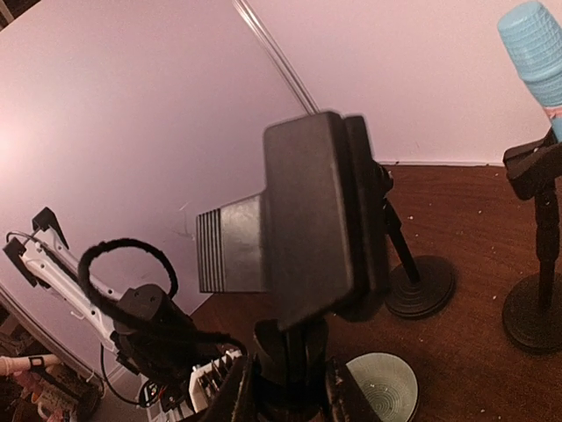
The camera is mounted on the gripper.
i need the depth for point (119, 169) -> 65 centimetres
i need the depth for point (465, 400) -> 24 centimetres
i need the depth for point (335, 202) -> 7 centimetres
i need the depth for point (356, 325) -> 42 centimetres
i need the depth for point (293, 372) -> 8 centimetres
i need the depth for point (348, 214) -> 7 centimetres
